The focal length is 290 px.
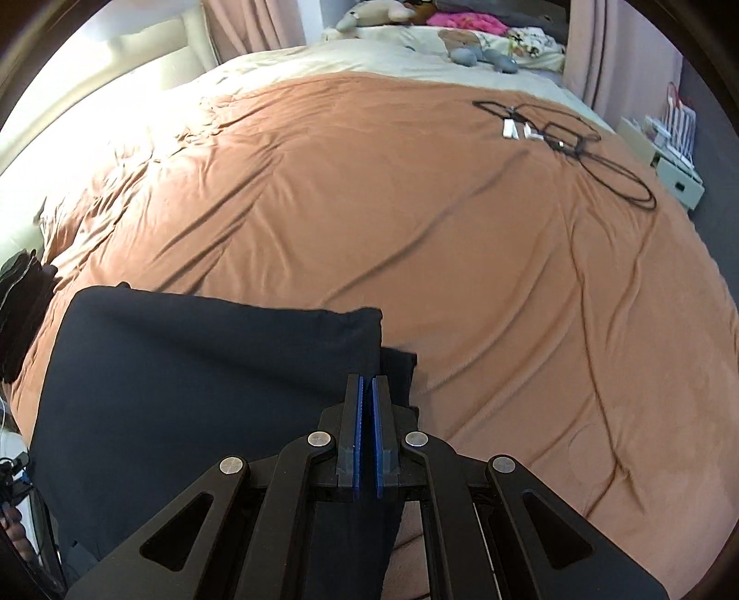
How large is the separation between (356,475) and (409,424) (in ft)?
0.087

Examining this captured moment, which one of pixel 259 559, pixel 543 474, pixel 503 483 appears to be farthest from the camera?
pixel 543 474

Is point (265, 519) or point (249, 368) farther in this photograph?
point (249, 368)

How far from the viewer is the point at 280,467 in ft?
0.215

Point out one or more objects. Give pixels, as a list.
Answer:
- looped black cable [582, 148]
- orange-brown blanket [415, 221]

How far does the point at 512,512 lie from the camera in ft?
0.160

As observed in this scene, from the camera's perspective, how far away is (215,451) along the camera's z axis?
0.456 feet

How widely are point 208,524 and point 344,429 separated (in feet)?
0.157

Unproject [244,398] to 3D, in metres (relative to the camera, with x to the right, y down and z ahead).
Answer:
(-0.068, 0.046, 0.153)

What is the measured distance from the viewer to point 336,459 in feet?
0.241

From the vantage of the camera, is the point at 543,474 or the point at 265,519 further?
the point at 543,474

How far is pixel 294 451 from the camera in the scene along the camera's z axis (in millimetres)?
72

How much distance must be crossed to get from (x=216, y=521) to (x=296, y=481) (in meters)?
0.022

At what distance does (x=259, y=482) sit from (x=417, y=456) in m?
0.042

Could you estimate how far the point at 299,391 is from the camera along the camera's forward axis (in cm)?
15.6

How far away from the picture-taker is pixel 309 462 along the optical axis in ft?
0.224

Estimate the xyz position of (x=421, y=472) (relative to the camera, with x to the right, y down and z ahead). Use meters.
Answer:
(0.015, 0.041, 0.069)

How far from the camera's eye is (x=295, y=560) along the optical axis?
0.040m
